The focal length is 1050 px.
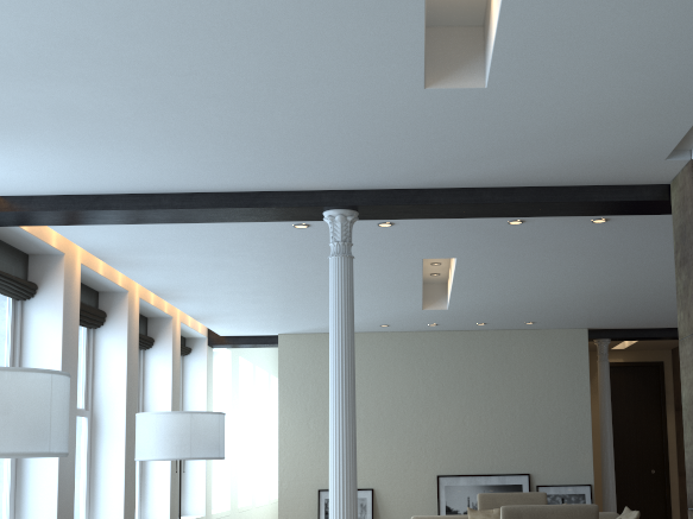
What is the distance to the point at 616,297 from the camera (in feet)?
36.0

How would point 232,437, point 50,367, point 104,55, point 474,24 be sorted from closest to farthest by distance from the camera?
point 104,55 → point 474,24 → point 50,367 → point 232,437

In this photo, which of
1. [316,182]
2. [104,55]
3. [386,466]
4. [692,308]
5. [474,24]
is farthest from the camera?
[386,466]

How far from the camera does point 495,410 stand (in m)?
13.4

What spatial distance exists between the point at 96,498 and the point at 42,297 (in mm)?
2453

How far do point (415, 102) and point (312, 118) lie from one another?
550mm

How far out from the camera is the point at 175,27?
4.21m

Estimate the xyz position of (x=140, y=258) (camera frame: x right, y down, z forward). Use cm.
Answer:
(-167, 0, 875)

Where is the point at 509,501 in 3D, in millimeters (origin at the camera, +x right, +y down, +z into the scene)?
(1836, 2737, 11692)

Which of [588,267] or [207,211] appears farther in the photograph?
[588,267]

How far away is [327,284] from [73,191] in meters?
3.76

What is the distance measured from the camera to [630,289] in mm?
10455

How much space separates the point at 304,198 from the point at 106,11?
8.83 feet

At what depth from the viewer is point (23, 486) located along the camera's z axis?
8.25 meters

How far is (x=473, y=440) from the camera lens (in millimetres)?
13321

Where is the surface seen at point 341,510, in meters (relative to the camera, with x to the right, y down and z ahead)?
(-0.03, 1.52, 6.35)

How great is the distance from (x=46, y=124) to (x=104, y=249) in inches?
123

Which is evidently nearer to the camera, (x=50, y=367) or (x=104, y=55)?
(x=104, y=55)

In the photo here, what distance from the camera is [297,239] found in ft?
26.4

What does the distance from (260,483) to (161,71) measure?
15360 millimetres

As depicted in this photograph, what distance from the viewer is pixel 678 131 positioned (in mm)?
5453

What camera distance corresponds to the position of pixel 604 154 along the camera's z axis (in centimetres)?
587

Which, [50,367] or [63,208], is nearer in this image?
[63,208]
